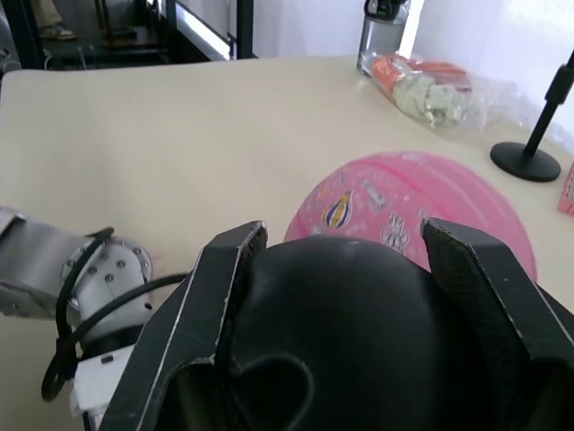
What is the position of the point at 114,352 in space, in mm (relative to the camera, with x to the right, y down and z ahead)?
(-96, 76, 234)

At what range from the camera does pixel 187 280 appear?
0.234 ft

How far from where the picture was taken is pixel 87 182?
0.51 metres

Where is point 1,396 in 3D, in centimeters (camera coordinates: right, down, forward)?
(-20.4, 13.0, 30.3)

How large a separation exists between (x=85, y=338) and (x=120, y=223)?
21.7 cm

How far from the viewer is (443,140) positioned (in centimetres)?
67.1

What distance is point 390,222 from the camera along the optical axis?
24.2 cm

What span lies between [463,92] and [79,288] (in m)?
0.67

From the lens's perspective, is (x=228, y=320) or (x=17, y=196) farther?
(x=17, y=196)

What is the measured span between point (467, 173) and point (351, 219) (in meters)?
0.09

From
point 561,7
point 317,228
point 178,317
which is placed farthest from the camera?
point 561,7

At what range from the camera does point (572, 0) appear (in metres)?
0.67

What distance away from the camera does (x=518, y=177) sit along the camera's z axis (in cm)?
59.9

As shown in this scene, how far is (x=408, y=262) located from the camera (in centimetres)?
8.0

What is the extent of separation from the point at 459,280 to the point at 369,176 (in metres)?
0.20

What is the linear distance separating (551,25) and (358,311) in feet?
2.84

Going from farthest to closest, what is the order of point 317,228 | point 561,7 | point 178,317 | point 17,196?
1. point 561,7
2. point 17,196
3. point 317,228
4. point 178,317

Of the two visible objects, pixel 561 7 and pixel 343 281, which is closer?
pixel 343 281

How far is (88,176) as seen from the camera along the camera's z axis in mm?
521

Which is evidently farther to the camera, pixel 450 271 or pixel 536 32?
pixel 536 32

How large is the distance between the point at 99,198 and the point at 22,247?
0.21m

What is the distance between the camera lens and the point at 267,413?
0.200 ft

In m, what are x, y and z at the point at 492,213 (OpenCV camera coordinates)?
(0.125, -0.001, 0.245)
